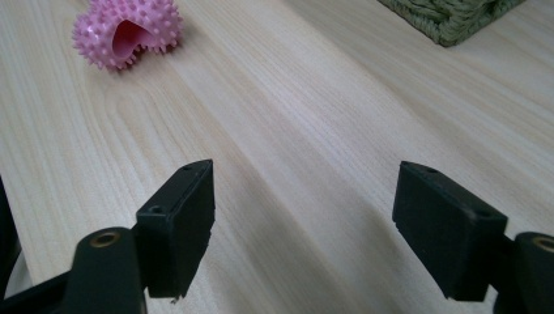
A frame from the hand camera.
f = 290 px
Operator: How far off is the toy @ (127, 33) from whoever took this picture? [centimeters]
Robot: 16 cm.
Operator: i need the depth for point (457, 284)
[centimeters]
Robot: 7 cm.
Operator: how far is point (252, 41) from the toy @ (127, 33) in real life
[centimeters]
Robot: 7 cm.
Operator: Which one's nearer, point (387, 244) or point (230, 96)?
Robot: Point (387, 244).
